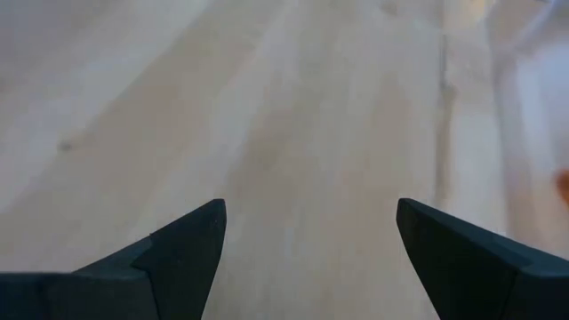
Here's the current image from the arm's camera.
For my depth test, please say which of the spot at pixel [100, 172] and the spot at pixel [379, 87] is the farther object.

spot at pixel [379, 87]

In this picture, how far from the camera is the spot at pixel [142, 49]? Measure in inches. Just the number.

6.9

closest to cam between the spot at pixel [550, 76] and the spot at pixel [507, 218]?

spot at pixel [507, 218]

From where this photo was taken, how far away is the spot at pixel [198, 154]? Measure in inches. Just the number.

5.9

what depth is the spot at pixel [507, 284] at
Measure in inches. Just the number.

2.4

